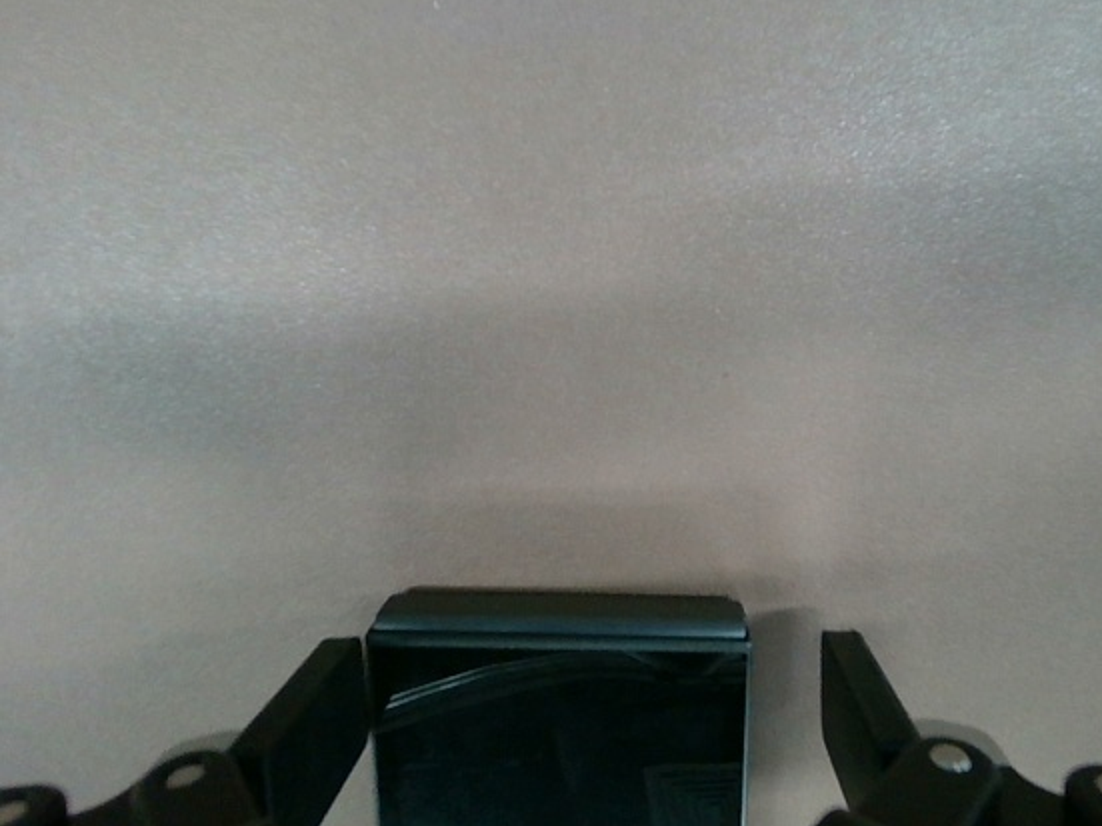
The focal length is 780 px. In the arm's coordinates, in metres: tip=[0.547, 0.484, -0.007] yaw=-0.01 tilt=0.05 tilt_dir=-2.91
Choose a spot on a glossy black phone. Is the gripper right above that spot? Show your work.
Glossy black phone: at (561, 725)
Going straight down, the gripper lands at: (593, 648)
Offset right in the picture: about -0.004 m
Offset up in the picture: about -0.003 m
Picture right, in the arm's axes = (cos(yaw), sin(yaw)) = (cos(-0.01), sin(-0.01)) = (1.000, -0.010)
Picture up, in the arm's axes = (-sin(yaw), cos(yaw)) = (0.010, 1.000)
Move = offset right * picture right + offset up * picture up = -0.004 * (1.000, -0.010) + (-0.003) * (0.010, 1.000) = (-0.004, -0.003) m
New position = tip + move = (0.547, 0.484) + (-0.004, -0.003) = (0.543, 0.481) m
Distance to move = sqrt((-0.004)^2 + (-0.003)^2) = 0.005 m
Lined up (within 0.02 m)? 0.005 < 0.02, so yes
